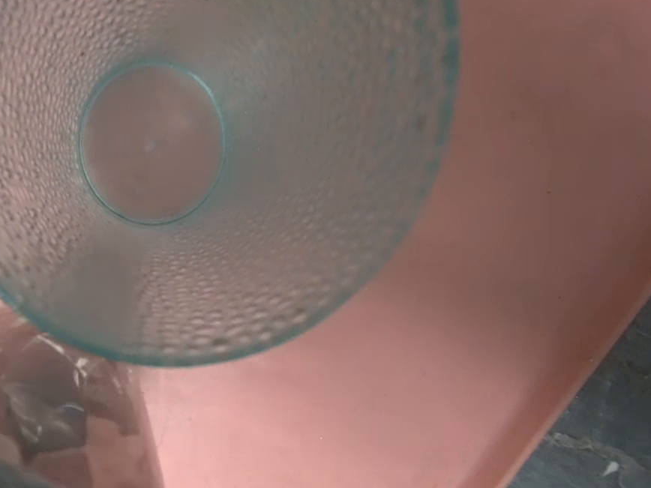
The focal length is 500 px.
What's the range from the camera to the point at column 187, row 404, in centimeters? 19.1
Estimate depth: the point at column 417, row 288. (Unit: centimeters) 21.9
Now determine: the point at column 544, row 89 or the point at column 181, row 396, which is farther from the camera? point at column 544, row 89
